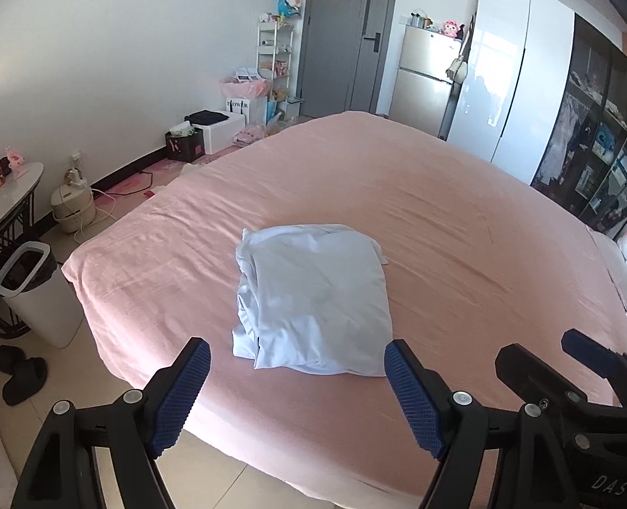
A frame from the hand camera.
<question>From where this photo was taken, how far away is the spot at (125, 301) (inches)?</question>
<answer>13.5 inches</answer>
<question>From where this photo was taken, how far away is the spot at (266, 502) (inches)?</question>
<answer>20.4 inches</answer>
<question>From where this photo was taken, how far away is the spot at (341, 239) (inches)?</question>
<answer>17.0 inches</answer>
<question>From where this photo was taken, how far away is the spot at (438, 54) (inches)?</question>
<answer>59.1 inches</answer>
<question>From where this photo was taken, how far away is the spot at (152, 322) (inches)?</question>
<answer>13.0 inches</answer>
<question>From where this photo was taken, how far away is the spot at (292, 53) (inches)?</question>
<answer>88.3 inches</answer>
